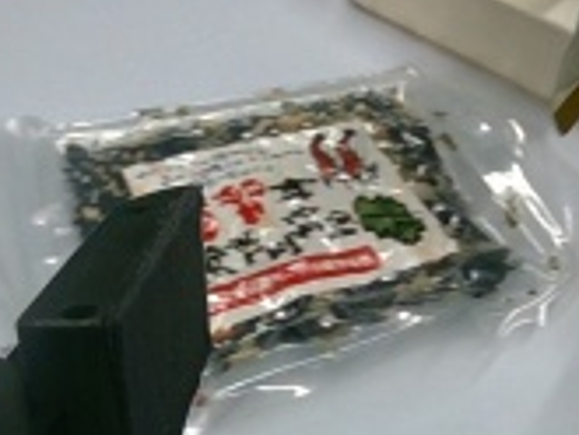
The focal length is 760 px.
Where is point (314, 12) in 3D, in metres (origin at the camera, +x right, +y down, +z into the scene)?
(0.017, -0.126, 0.483)

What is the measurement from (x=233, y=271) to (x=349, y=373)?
0.06m

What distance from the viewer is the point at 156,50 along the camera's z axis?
443mm

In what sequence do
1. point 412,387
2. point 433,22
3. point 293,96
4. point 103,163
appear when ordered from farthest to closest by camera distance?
point 433,22, point 293,96, point 103,163, point 412,387

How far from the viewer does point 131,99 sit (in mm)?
409

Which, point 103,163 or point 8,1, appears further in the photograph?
point 8,1

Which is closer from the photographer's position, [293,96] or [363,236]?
[363,236]

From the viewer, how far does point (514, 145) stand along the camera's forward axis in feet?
1.32

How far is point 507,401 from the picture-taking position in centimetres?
29.1

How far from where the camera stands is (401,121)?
0.39 m

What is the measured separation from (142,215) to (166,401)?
25 millimetres

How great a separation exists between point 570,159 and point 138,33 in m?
0.25

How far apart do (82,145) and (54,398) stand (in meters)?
0.30

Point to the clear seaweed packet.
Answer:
(285,215)

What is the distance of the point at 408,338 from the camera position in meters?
0.31

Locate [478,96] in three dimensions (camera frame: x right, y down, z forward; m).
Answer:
(0.107, -0.068, 0.426)

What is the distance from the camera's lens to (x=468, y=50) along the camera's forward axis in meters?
0.44

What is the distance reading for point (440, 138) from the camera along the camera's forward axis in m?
0.39
